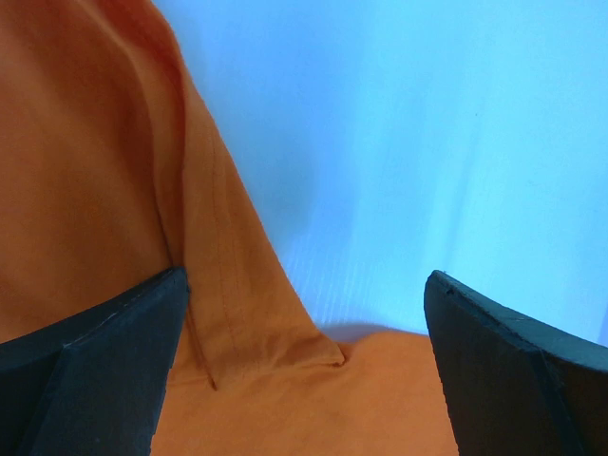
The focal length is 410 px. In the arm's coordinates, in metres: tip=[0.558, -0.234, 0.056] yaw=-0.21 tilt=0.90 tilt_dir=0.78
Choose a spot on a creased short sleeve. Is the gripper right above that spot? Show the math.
Creased short sleeve: at (216, 246)
Going straight down, the gripper lands at: (267, 267)
Gap right in the image ~ -0.022 m
Gap up in the image ~ 0.011 m
Image right, in the arm's axes = (cos(yaw), sin(yaw)) = (cos(-0.21), sin(-0.21)) = (0.978, -0.208)
Image up, in the arm's axes = (-sin(yaw), cos(yaw)) = (0.208, 0.978)
Move = gap right * image right + gap up * image up = -0.022 * (0.978, -0.208) + 0.011 * (0.208, 0.978) = (-0.019, 0.015) m
Target = tip + move = (0.558, -0.234) + (-0.019, 0.015) = (0.539, -0.219) m
Length of the move = sqrt((-0.019)**2 + 0.015**2) = 0.024 m
Lined up (within 0.02 m)? 0.024 >= 0.02, so no
